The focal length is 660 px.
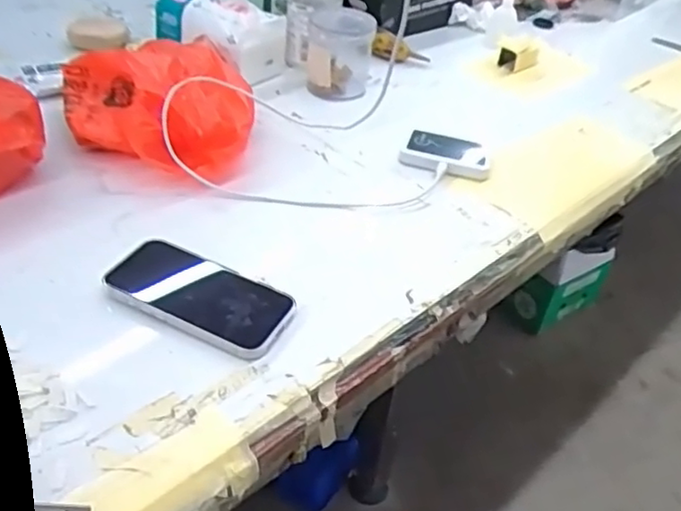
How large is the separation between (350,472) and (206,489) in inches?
32.11

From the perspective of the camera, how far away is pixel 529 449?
4.430 ft

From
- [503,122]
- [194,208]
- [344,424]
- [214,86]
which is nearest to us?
[344,424]

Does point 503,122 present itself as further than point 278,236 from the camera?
Yes

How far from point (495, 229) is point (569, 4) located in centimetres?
71.9

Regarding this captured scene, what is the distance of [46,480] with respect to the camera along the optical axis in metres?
0.407

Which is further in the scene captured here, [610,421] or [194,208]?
[610,421]

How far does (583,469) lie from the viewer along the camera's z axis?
133.5cm

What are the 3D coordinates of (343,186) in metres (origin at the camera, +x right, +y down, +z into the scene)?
(0.003, -0.073, 0.693)

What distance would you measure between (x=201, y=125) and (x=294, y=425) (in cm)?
32.6

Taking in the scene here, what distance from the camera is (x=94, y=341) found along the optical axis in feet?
1.610

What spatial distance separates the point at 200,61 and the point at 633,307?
1779 mm

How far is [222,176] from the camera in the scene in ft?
2.256

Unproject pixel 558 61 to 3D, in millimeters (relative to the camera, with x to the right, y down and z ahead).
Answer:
(327, -291, 988)

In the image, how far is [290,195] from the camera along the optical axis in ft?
2.168

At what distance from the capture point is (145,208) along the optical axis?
631 millimetres

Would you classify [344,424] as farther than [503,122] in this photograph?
No

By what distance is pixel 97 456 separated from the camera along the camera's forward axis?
426 millimetres

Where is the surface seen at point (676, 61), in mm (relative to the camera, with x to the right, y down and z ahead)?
(537, -309, 1051)

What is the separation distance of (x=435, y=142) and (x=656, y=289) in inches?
65.47

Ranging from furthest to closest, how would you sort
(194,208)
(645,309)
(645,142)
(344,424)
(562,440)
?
(645,309) > (562,440) > (645,142) > (194,208) > (344,424)

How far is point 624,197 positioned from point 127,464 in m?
0.644

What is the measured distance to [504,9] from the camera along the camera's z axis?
1.003 m
